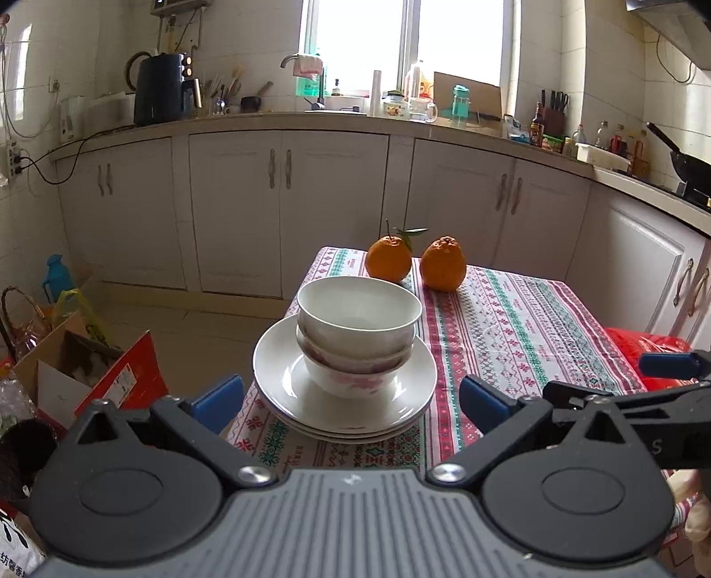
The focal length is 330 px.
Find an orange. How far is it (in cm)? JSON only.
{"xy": [443, 266], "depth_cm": 53.1}
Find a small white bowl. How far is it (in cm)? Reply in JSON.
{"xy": [356, 318], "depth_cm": 32.7}
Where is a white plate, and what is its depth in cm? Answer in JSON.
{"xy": [282, 378], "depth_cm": 31.8}
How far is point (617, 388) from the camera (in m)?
0.356
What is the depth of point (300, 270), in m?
1.294
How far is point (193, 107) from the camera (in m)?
1.069
